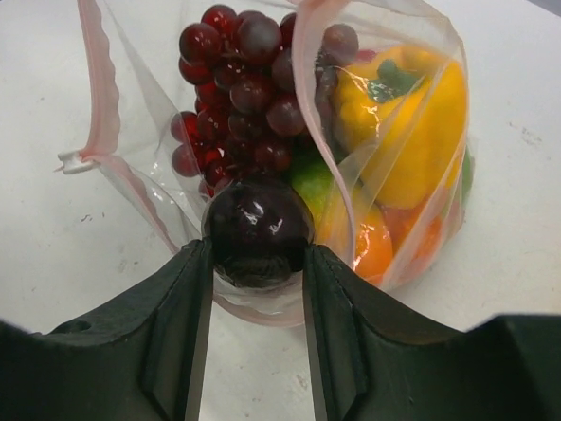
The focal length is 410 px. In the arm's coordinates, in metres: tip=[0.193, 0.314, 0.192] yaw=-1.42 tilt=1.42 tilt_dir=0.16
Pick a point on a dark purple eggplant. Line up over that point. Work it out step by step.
Dark purple eggplant: at (258, 225)
Spot straight below the gripper: (257, 250)
Error right in the image ≈ 0.000 m
Error up in the image ≈ 0.001 m
Image right, in the arm's axes = (cos(yaw), sin(yaw)) = (cos(-1.42), sin(-1.42)) = (0.150, -0.989)
Image up, in the arm's axes = (-sin(yaw), cos(yaw)) = (0.989, 0.150)
Move = error right × image right + error up × image up = 0.000 × (0.150, -0.989) + 0.001 × (0.989, 0.150) = (0.001, 0.000) m
Goal = tip + move = (0.193, 0.314) + (0.001, 0.000) = (0.194, 0.314) m
Distance to move = √(0.001² + 0.000²) = 0.001 m
Lined up already (within 0.02 m)? 0.001 < 0.02, so yes
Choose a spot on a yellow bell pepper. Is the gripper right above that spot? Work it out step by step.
Yellow bell pepper: at (411, 116)
Spot straight below the gripper: (257, 250)
Error right in the image ≈ 0.073 m
Error up in the image ≈ 0.075 m
Image right, in the arm's axes = (cos(yaw), sin(yaw)) = (cos(-1.42), sin(-1.42)) = (0.150, -0.989)
Image up, in the arm's axes = (-sin(yaw), cos(yaw)) = (0.989, 0.150)
Move = error right × image right + error up × image up = 0.073 × (0.150, -0.989) + 0.075 × (0.989, 0.150) = (0.085, -0.061) m
Goal = tip + move = (0.193, 0.314) + (0.085, -0.061) = (0.278, 0.253) m
Distance to move = √(0.085² + (-0.061)²) = 0.105 m
Lined up (within 0.02 m)? 0.105 ≥ 0.02, so no
